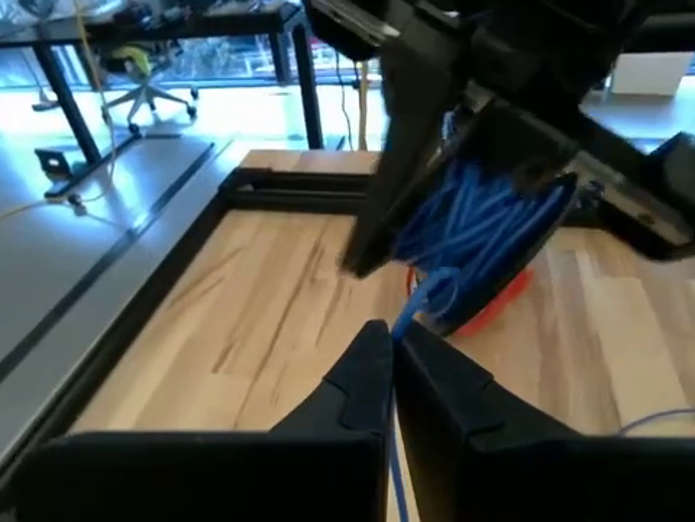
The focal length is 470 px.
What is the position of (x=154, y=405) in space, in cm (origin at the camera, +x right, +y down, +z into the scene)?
(-16.8, 12.5, 40.1)

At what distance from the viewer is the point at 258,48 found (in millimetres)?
3324

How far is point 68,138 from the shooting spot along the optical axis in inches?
118.22

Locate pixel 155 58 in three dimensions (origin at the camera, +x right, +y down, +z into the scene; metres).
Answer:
(-1.195, -1.257, 2.883)

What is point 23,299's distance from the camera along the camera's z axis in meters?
1.815

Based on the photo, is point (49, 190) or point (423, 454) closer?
point (423, 454)

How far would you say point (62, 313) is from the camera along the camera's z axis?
5.669 ft

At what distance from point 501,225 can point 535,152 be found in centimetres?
2.7

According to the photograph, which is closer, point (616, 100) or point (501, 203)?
point (501, 203)

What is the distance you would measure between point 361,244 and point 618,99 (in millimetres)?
2987

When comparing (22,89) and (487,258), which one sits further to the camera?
(22,89)

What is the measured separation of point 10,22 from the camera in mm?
2037

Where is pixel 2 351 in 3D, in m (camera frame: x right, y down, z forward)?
(-1.214, 0.318, 1.602)

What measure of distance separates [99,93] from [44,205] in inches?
31.64

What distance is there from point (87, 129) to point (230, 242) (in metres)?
2.499

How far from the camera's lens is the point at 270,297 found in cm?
49.5

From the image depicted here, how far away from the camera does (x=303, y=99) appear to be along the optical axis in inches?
84.04

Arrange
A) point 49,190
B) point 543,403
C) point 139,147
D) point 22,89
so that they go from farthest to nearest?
point 22,89
point 139,147
point 49,190
point 543,403

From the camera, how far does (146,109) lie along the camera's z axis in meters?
3.208

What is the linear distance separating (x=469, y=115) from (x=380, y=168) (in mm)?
39

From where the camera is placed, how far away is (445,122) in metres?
0.172

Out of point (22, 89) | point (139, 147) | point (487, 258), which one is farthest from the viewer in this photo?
point (22, 89)

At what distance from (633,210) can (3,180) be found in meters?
3.286
